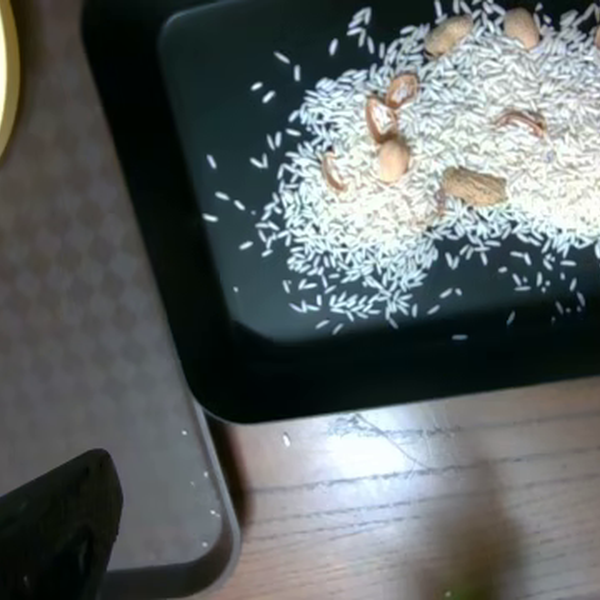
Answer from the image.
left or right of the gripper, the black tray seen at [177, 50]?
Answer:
left
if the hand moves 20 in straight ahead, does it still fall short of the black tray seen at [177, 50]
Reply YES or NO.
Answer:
NO
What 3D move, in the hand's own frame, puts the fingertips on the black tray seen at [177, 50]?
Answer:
3.4 in left, 2.8 in up, 7.3 in forward
